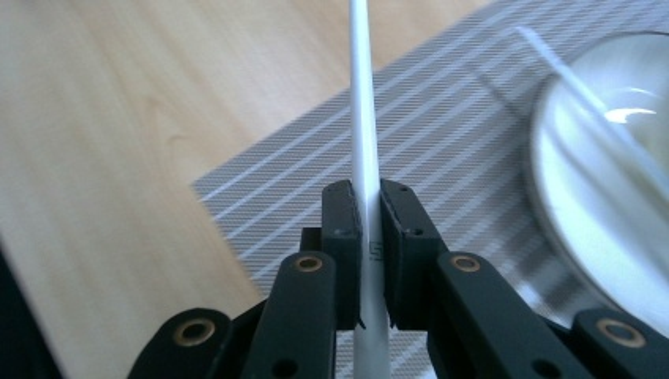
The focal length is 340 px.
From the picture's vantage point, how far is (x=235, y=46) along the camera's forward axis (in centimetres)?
21.8

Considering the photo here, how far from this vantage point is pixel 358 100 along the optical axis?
0.13m

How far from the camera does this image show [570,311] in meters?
0.18

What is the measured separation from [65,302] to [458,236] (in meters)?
0.20

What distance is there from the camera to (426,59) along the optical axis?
226mm

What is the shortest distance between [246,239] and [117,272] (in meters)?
0.07

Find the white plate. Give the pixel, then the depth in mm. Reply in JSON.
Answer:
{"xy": [583, 196], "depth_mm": 197}

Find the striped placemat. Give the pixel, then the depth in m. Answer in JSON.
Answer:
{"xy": [441, 119], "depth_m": 0.213}

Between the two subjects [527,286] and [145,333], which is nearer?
[145,333]

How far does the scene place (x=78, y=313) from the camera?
0.17 meters

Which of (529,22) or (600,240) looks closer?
(600,240)

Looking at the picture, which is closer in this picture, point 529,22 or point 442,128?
point 442,128

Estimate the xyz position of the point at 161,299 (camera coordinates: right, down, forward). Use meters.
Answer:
(-0.086, 0.055, 0.171)

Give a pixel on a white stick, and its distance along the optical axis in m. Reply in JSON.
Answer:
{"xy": [362, 95], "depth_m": 0.127}

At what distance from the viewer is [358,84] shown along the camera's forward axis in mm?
131

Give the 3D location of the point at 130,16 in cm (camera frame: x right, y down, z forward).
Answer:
(-13.1, -11.1, 21.9)

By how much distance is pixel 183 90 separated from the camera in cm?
20.6

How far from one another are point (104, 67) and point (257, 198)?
0.415ft

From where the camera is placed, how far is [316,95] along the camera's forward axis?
0.694ft

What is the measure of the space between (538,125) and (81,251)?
24.7 centimetres
